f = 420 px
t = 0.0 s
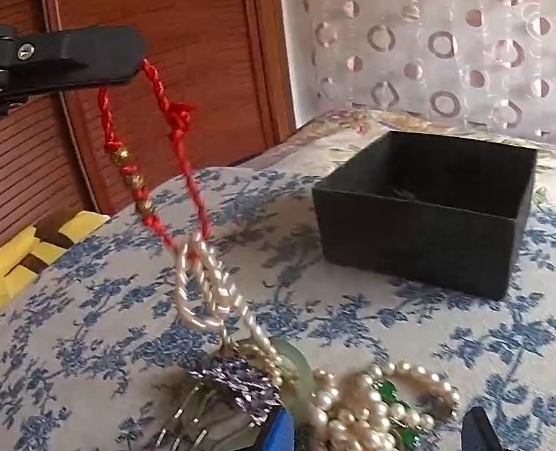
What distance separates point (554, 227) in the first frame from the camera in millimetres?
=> 271 millimeters from the camera.
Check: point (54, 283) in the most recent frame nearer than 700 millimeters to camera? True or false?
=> True
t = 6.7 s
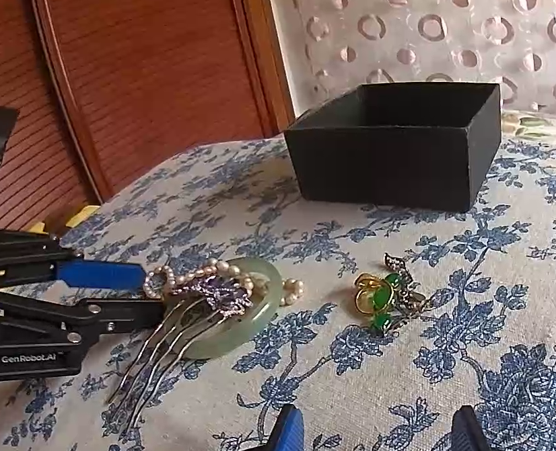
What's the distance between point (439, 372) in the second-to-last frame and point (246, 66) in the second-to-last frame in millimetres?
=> Around 1317 millimeters, point to point.
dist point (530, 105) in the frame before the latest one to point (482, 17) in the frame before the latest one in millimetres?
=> approx 497 millimeters
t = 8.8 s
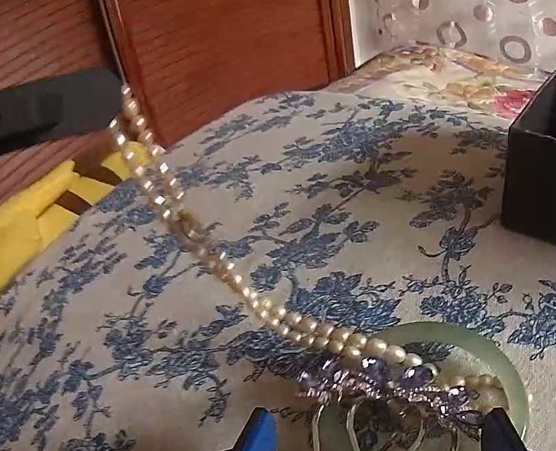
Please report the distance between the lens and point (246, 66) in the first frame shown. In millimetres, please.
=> It's roughly 1331 millimeters from the lens.
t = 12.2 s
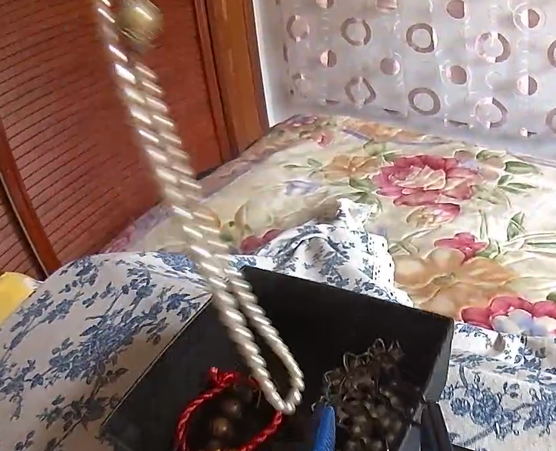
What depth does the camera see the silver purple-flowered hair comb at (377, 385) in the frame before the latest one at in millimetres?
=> Looks like 131 millimeters.
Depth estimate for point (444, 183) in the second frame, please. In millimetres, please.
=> 237 millimeters, roughly.
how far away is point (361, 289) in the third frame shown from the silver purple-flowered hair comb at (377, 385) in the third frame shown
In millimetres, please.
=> Best guess: 55 millimeters.
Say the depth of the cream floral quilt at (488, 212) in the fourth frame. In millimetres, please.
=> Maybe 844 millimeters.
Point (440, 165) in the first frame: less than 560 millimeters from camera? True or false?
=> True
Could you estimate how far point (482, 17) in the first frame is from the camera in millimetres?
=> Roughly 1642 millimeters.
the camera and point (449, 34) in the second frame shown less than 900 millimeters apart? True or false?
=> False
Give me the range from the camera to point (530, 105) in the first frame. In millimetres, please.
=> Roughly 1695 millimeters.
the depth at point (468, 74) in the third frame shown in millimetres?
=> Point (468, 74) in the third frame shown sits about 1145 millimeters away.
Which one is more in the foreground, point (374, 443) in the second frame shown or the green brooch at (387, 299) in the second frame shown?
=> That's point (374, 443) in the second frame shown.
